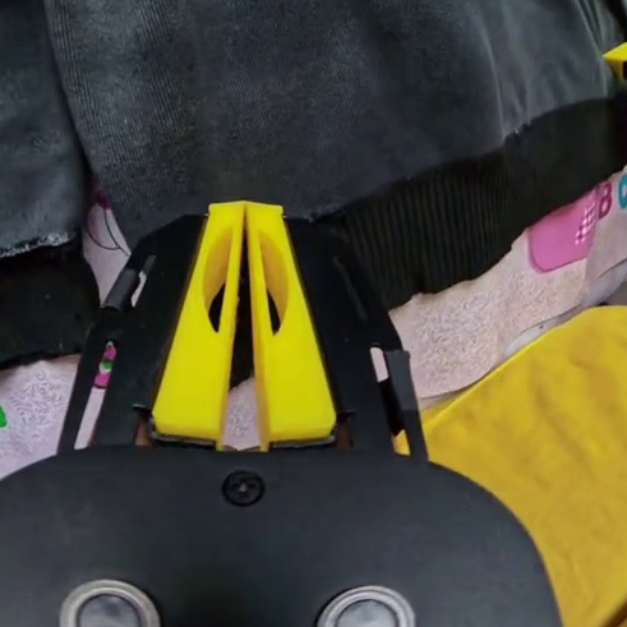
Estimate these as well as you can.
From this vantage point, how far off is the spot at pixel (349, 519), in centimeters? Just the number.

5.5

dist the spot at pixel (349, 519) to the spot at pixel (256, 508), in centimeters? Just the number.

1.5

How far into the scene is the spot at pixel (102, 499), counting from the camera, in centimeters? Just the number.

4.8

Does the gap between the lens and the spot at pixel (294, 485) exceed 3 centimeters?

yes

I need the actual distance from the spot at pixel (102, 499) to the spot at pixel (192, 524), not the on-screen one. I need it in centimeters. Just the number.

1.5

